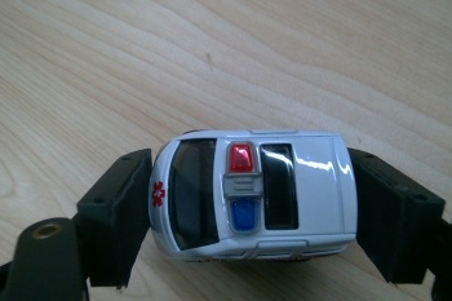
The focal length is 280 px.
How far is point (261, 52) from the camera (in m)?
0.14
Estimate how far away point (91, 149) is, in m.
0.13
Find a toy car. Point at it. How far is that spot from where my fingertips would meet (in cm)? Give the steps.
Where the fingertips would meet: pixel (241, 162), depth: about 11.2 cm
Toy car: pixel (252, 190), depth: about 7.1 cm
Ahead = object depth - fingertip depth = 7.1 - 11.2 = -4.1 cm
Right of the fingertips: about 0.0 cm
Down from the fingertips: about 0.5 cm
Distance = sqrt(ahead^2 + right^2 + down^2) = sqrt((-4.1)^2 + 0.0^2 + 0.5^2) = 4.1 cm
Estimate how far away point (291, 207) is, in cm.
7.0
